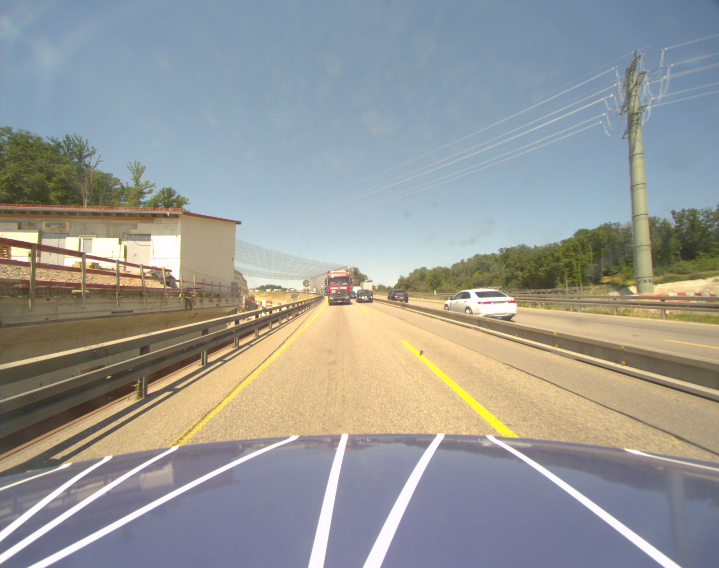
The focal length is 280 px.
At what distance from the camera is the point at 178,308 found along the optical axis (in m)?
15.7

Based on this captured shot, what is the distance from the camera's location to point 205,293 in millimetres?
19009

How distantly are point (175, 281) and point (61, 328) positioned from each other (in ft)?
22.1

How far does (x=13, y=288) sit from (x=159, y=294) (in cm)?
674

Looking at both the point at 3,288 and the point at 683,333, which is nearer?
the point at 3,288

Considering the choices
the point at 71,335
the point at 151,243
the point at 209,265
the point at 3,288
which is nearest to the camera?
the point at 3,288

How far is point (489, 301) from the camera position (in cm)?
1129

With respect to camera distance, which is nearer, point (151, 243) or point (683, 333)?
point (683, 333)

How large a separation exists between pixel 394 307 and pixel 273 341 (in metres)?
16.3

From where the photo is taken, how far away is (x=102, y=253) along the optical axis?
53.5ft

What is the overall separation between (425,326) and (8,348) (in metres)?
14.3

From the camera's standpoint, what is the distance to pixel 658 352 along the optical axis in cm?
681

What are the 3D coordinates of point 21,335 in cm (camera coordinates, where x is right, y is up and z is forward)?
(-987, -151, 769)

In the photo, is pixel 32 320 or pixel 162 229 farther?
pixel 162 229

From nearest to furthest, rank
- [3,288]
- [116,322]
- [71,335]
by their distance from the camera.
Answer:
[3,288] < [71,335] < [116,322]

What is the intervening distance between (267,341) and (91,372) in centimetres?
650

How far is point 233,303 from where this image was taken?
81.2 ft

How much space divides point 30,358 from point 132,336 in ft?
15.3

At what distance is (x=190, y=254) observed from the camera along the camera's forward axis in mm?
18248

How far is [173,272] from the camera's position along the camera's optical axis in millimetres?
16701

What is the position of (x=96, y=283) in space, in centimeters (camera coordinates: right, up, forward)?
(-1167, 2, 1193)

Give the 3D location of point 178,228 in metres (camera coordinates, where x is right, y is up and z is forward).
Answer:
(-11.63, 3.51, 17.62)

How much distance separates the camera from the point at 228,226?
2536cm
